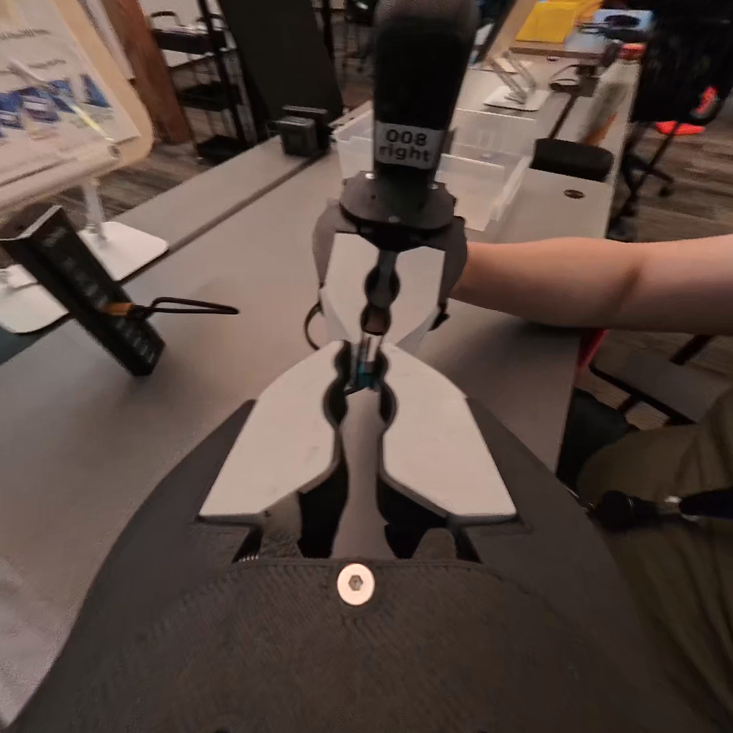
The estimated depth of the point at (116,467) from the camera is 28.7 centimeters.
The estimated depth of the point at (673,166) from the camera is 223.6 centimeters.
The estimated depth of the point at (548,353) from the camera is 36.7 centimeters.
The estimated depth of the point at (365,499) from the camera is 27.1 centimeters.
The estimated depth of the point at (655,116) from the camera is 160.6 centimeters.
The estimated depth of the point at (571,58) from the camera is 134.1 centimeters.
